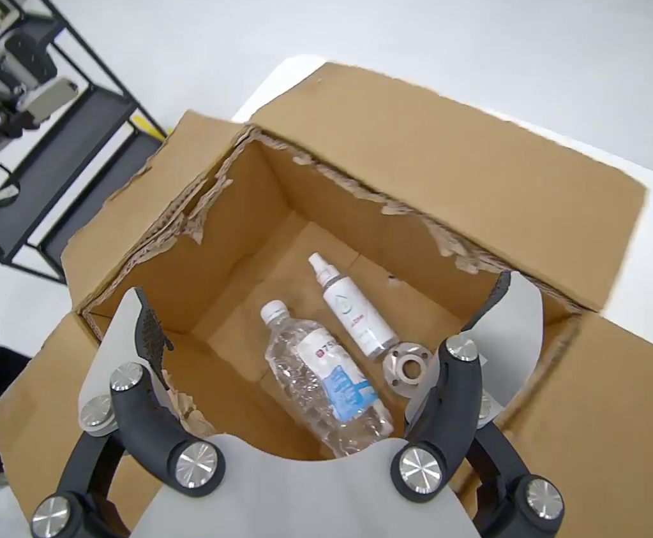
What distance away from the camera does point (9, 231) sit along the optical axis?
104.3 centimetres

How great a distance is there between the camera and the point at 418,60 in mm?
1352

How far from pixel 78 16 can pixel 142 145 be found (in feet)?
6.005

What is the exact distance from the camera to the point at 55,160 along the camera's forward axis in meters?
1.134

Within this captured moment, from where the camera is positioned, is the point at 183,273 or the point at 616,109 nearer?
the point at 183,273

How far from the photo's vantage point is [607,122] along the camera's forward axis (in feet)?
3.544

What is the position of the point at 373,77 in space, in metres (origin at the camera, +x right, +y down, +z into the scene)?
(0.042, -0.184, 0.286)

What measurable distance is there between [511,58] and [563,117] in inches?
14.54

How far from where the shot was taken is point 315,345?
0.317 metres

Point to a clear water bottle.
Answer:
(328,377)

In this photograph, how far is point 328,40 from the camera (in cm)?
150.7

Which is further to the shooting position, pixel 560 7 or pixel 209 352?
pixel 560 7

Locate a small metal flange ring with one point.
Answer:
[406, 367]

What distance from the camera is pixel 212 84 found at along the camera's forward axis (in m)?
1.566

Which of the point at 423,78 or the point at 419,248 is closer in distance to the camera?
the point at 419,248

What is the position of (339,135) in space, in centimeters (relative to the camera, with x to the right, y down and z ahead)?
(0.8, -11.4, 26.0)

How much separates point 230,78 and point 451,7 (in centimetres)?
118.1

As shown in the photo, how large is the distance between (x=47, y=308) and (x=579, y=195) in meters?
1.829

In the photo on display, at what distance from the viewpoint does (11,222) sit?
1.061 meters

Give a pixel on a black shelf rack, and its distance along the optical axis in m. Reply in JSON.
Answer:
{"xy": [55, 142], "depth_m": 1.176}

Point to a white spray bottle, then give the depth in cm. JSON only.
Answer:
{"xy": [348, 306], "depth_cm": 33.7}
